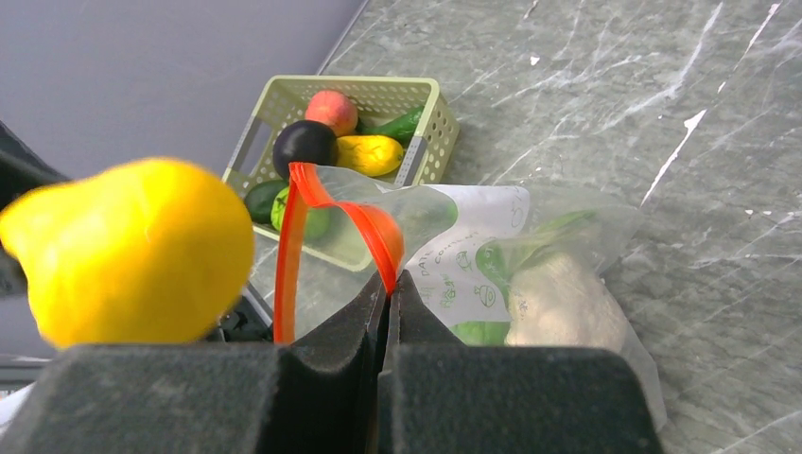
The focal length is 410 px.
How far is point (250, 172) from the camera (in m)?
0.61
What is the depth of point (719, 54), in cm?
36.6
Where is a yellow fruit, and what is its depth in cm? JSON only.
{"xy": [129, 240], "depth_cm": 12.3}
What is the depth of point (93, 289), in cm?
12.0
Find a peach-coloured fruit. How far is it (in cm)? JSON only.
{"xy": [332, 109], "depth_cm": 49.7}
